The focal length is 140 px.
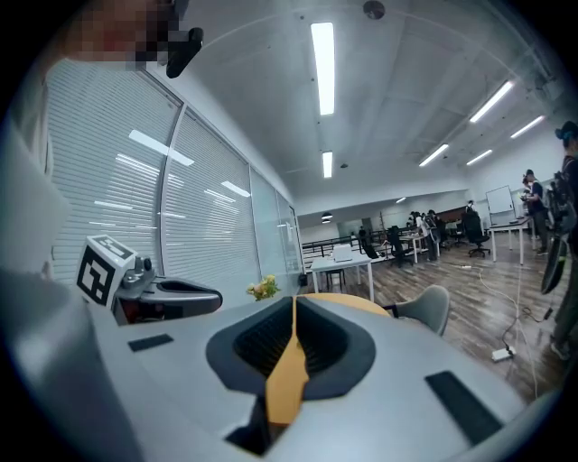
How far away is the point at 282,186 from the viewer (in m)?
3.538

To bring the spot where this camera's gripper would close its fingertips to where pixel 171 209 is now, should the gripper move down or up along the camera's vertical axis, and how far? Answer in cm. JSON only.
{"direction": "up", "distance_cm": 17.3}

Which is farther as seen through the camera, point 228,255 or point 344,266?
point 344,266

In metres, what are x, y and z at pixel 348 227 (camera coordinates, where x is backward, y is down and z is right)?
(-5.361, -0.077, 2.236)

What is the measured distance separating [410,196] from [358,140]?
2967 millimetres

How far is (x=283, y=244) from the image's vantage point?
8.977ft

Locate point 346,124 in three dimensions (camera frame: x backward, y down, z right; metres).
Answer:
(-2.609, -2.495, 1.238)

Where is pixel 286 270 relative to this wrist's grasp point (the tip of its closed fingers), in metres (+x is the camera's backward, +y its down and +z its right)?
(-2.534, 0.757, -0.133)

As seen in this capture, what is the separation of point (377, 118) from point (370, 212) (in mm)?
3550

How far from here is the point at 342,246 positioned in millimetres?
2299

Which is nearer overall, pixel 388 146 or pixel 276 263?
pixel 276 263

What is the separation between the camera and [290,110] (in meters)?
2.158

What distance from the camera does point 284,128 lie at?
261.7 centimetres

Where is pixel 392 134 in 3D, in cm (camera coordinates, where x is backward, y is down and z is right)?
(-285.1, -267.1, 277.0)

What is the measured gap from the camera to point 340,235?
5.434 m

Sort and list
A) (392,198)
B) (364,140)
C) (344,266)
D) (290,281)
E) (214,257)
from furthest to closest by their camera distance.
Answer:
(392,198), (364,140), (290,281), (344,266), (214,257)

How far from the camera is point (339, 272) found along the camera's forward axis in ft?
9.623

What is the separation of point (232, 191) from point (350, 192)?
4.268m

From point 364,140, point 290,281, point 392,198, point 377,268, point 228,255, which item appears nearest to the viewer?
point 228,255

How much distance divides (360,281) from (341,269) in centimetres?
62.5

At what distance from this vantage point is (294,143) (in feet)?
10.440

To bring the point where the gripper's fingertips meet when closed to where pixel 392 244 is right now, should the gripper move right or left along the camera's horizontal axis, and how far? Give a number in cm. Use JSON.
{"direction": "right", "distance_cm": 282.6}

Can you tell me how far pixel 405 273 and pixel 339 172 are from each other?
379.0 cm

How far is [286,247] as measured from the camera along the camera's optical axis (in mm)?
2941

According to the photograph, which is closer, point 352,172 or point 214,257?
point 214,257

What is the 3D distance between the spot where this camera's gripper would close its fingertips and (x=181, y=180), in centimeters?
105.2

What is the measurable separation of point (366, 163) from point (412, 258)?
3.639 metres
